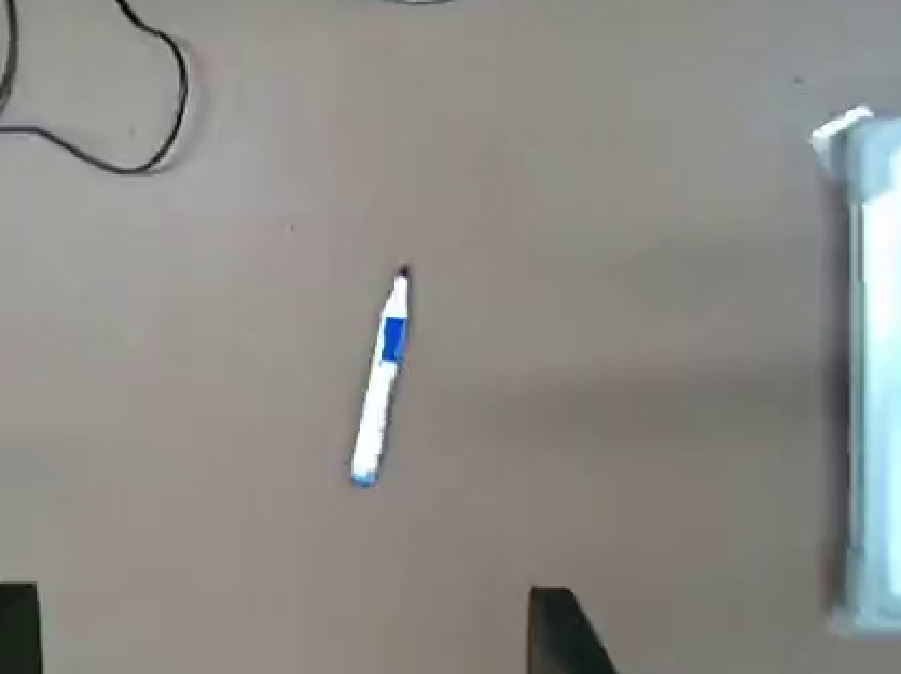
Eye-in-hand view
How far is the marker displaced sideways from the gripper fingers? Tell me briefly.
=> 3.6 cm to the right.
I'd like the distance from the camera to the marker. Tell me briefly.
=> About 50.7 cm from the camera.
